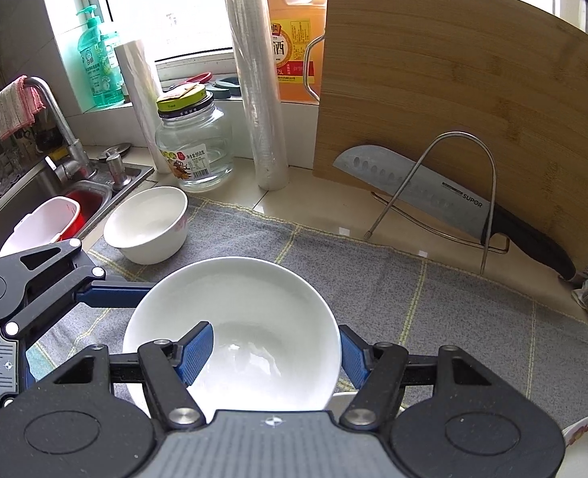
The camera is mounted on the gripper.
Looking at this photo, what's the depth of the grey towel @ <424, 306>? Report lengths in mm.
269 millimeters, roughly.
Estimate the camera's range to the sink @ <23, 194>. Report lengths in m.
0.640 meters.
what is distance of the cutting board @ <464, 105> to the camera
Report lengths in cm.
About 22.9 centimeters from the camera.
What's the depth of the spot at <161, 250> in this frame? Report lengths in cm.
Its depth is about 30.7 centimeters.
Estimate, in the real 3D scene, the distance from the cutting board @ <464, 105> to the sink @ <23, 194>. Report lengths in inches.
Estimated: 42.7 inches.
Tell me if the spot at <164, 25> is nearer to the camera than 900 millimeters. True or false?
true
